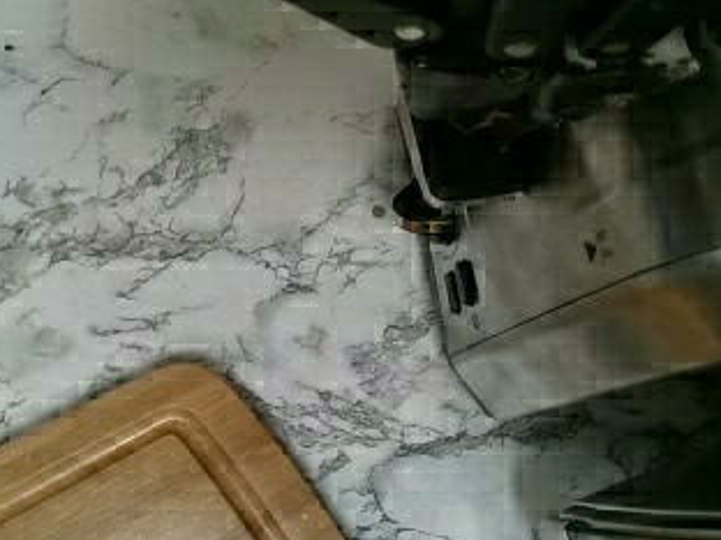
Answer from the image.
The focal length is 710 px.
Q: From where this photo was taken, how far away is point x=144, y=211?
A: 29.8 cm.
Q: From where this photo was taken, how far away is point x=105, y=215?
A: 29.5 cm.
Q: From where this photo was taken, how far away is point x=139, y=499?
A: 25.4 cm.
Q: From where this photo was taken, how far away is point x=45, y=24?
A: 31.3 cm.
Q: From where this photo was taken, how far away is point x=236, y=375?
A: 28.8 cm.
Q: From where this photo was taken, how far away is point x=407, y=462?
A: 29.0 cm.
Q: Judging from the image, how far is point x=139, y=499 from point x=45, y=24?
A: About 20.8 cm, straight-line.
